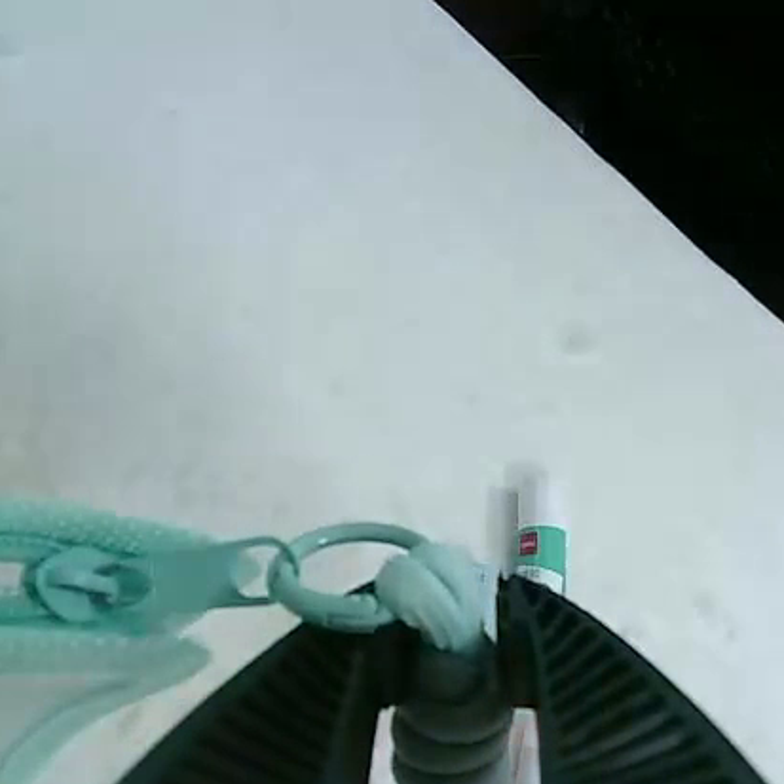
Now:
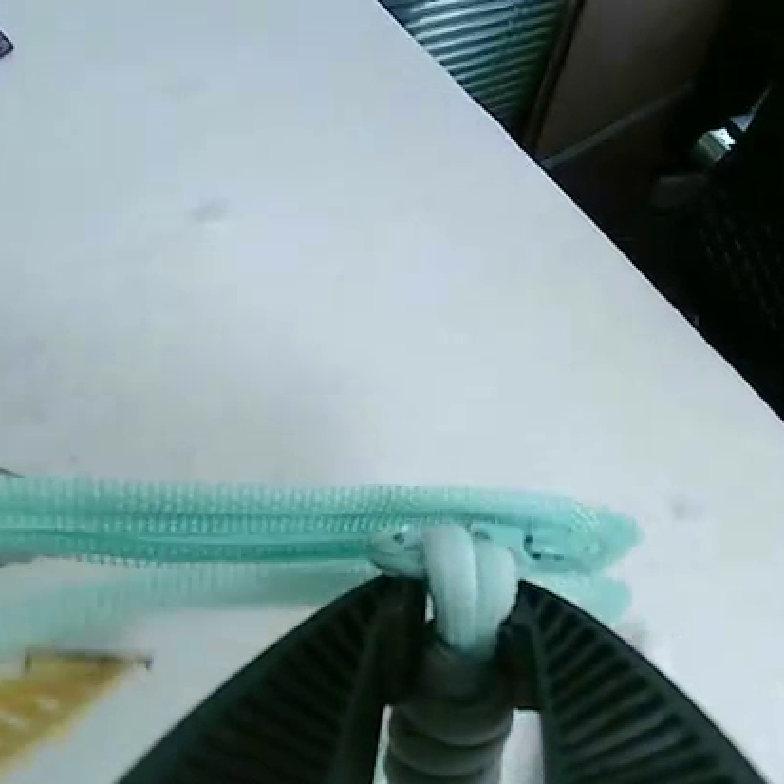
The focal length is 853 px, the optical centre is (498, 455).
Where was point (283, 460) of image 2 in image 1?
[87, 329]
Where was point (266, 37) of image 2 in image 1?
out of view
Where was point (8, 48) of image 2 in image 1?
out of view
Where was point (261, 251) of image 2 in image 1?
[26, 85]
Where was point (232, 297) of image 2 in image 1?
out of view
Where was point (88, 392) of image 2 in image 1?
out of view
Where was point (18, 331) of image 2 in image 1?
out of view
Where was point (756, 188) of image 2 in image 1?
out of view
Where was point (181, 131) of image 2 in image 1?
out of view
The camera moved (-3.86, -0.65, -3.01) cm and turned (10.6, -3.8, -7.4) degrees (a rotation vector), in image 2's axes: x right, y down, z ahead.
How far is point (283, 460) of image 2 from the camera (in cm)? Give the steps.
In image 1: (87, 329)
Lens distortion: small
Corrected for the turn = (87, 329) rotated by (-10.6, 3.8, 7.4) degrees = (169, 443)
Disparity in x = 169 − 283 = -114 px
Pixels from centre = 169 − 498 = -329 px
Depth = (focal length × move right − pixels from centre × move ahead) / disparity = (853 × (-3.86) − (-329) × (-3.01)) / (-114) = (-3292.58 − 990.29) / (-114) = -4282.87 / (-114) = 37.6 cm
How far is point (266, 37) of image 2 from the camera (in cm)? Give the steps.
In image 1: out of view, so can't triangulate
Depth ≈ 51.7 cm
